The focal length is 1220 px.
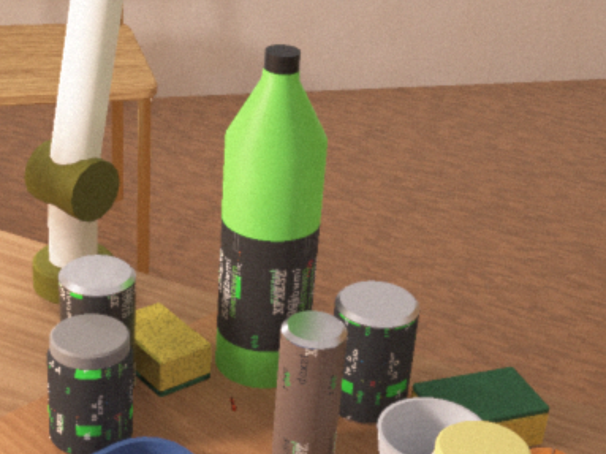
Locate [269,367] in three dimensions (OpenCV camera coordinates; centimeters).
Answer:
(-3.0, 12.9, 111.2)

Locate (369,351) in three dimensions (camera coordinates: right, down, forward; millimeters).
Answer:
(57, 107, 1044)

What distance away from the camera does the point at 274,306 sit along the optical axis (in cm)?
108.1

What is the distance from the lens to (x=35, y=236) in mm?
2887

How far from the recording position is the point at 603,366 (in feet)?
8.456

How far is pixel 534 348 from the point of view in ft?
8.585

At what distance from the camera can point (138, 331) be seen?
1.119 metres

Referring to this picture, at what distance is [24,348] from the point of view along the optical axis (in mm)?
1150

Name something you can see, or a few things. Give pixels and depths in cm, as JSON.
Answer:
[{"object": "can", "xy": [375, 348], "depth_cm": 104.2}]

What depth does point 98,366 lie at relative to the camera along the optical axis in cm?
97.0

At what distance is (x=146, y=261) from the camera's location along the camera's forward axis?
9.002ft
